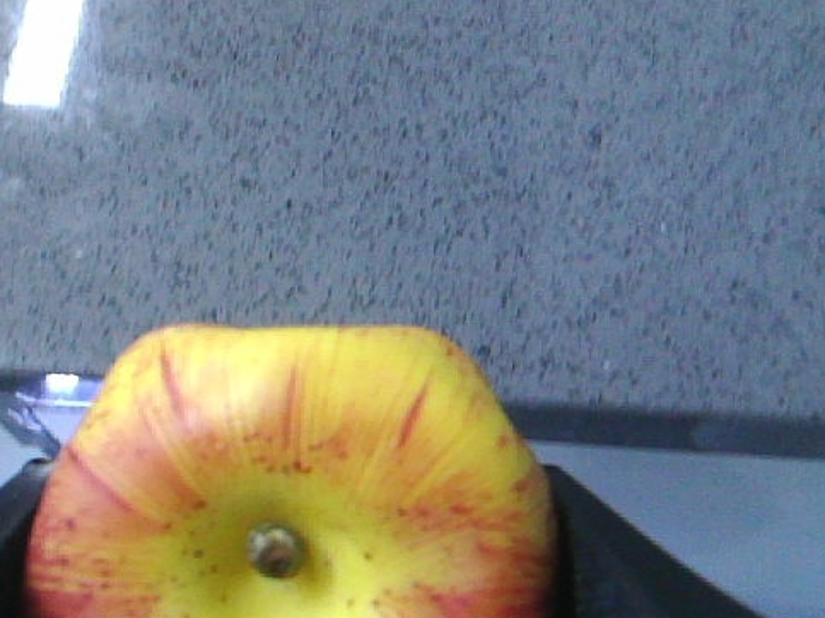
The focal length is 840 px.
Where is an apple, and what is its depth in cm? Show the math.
Pixel: (291, 548)
Endpoints: (31, 537), (554, 537)
Span in pixels = 554 − 31 = 523 px
Real span ≈ 5.8 cm
Depth = focal length × real span / span in pixels = 840 × 5.8 / 523 = 9.3 cm
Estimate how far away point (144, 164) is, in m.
0.32
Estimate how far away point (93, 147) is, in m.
0.33
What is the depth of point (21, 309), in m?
0.29
